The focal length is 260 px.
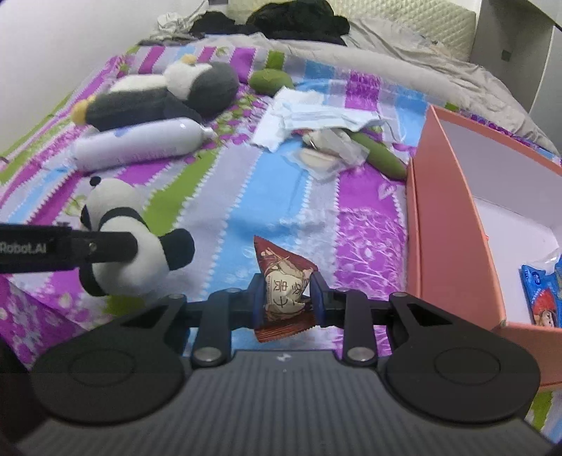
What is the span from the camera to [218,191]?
314 millimetres

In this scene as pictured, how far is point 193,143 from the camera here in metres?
0.376

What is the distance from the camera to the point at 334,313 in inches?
3.60

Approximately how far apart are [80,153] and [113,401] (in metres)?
0.419

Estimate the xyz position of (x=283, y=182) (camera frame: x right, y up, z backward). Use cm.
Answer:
(-0.3, 4.4, -33.3)

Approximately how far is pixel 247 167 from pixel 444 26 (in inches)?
76.48

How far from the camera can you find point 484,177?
0.313m

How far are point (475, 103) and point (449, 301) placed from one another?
0.708 metres

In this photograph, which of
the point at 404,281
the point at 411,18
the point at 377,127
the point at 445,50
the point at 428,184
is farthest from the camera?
the point at 411,18

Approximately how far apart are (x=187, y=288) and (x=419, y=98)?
638 millimetres

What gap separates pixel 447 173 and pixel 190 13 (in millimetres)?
2189

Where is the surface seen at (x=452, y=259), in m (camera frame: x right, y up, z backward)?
(0.112, -0.028, -0.148)

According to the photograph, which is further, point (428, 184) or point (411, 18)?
point (411, 18)

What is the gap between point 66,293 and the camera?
0.623 feet

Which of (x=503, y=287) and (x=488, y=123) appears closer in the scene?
(x=503, y=287)

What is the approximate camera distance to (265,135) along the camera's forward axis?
407 mm

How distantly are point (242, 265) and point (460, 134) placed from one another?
1.087ft

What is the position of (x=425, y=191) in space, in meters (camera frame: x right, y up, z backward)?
(0.150, 0.028, -0.250)

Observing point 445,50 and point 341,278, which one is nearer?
point 341,278

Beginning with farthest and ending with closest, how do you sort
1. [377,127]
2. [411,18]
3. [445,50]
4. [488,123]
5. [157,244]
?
1. [411,18]
2. [445,50]
3. [488,123]
4. [377,127]
5. [157,244]

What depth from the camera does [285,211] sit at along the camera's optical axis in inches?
11.50

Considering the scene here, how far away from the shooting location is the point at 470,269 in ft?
0.390

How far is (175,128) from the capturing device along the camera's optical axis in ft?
1.172
